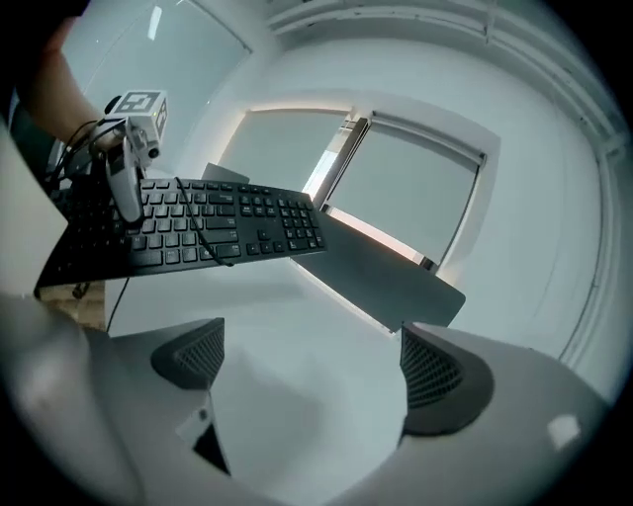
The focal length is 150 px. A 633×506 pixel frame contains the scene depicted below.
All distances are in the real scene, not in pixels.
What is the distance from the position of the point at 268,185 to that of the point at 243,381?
1.021 m

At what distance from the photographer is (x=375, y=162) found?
28.97 inches

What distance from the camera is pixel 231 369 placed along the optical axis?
157mm

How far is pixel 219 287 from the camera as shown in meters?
0.289

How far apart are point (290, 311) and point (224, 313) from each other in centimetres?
15.4

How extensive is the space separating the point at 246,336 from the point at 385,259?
1.440 ft

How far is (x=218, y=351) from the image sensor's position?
0.066 meters

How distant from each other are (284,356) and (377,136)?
108.3 cm

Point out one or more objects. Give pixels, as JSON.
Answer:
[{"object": "keyboard", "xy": [187, 227]}]

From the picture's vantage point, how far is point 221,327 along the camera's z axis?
0.074m

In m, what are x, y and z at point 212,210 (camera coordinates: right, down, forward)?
(-0.143, -0.055, 0.179)

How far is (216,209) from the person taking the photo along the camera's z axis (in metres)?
0.185

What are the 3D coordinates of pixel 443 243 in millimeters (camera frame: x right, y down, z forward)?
(627, -36, 602)

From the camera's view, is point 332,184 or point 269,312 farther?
point 332,184

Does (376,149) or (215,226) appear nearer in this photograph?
(215,226)

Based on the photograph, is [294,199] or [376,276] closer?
[294,199]

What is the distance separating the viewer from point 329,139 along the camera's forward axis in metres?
0.772

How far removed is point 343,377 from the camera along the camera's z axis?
22.5 centimetres
